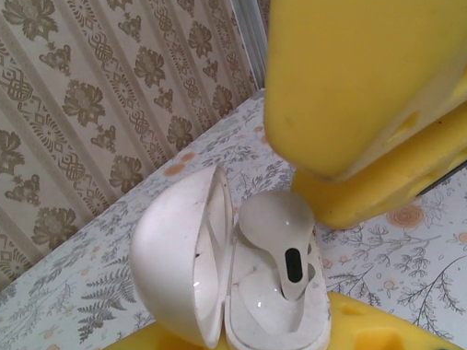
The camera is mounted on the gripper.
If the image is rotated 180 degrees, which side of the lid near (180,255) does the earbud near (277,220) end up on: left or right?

Left

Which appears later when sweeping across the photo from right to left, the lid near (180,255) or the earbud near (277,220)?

The lid

